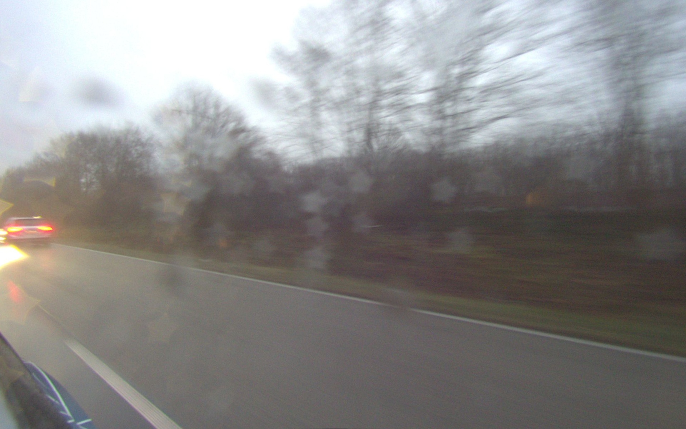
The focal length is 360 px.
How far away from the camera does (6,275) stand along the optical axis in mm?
9896

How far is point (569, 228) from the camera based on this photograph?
848cm

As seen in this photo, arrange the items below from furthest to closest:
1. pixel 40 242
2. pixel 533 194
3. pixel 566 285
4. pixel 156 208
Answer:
1. pixel 156 208
2. pixel 40 242
3. pixel 533 194
4. pixel 566 285

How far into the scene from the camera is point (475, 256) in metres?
8.73

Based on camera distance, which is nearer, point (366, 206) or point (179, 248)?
point (366, 206)

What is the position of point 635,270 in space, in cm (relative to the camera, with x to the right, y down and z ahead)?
(575, 106, 687)

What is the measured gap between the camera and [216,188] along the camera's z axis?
61.6 feet

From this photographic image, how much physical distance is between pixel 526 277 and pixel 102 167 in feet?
138

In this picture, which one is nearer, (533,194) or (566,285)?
(566,285)

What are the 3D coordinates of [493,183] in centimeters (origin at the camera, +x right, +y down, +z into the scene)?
(425, -80, 972)

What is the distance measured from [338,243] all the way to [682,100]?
32.1 ft

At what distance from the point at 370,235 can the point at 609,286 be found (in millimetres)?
6446

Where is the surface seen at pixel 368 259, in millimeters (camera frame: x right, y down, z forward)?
(903, 1337, 10535)

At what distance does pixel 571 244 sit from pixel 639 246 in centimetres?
118

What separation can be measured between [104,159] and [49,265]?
27.7 m

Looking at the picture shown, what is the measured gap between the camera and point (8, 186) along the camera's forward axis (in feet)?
236

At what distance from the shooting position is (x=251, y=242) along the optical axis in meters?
14.8

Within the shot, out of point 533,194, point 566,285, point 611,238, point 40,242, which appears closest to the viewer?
point 566,285

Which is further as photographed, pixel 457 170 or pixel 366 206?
pixel 366 206

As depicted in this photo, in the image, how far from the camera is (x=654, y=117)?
29.1 feet

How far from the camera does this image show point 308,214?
1493 centimetres

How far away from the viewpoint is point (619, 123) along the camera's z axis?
9820 millimetres

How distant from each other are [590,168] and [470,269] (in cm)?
357
